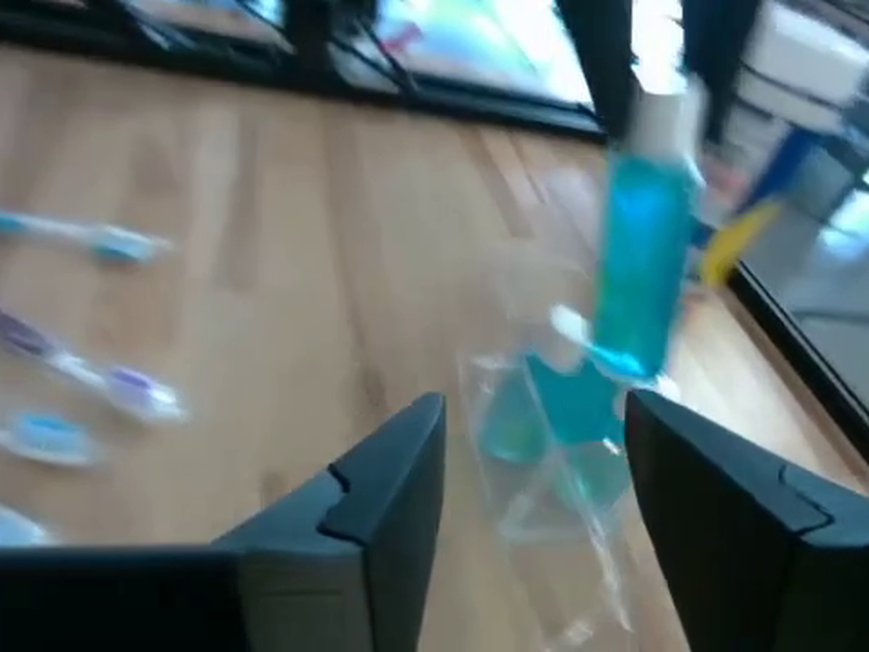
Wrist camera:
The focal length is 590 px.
- The white-capped blue bottle at <652, 182> less wide than 6.5 centimetres? (Y/N)
- Y
- Is the white-capped blue bottle at <652, 182> nearer to the camera than the toothbrush at <145, 399>, or the other way round?
- the white-capped blue bottle
- What's the biggest dimension of the white-capped blue bottle at <652, 182>? Roughly is fine. Write numbers in words.
- nine centimetres
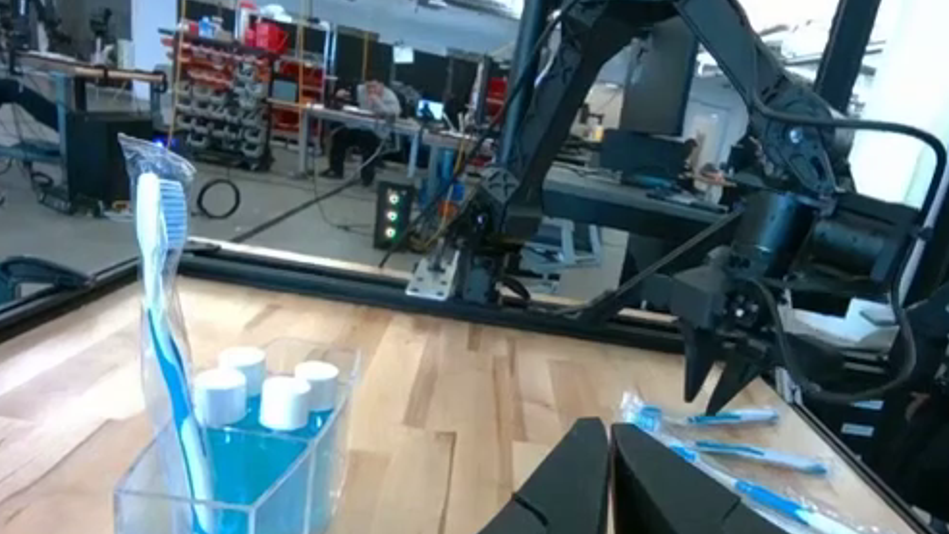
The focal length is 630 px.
- Is the white cap at <286, 390> nearer to the camera than the bagged toothbrush at <162, 170>, or the other way round?
- the bagged toothbrush
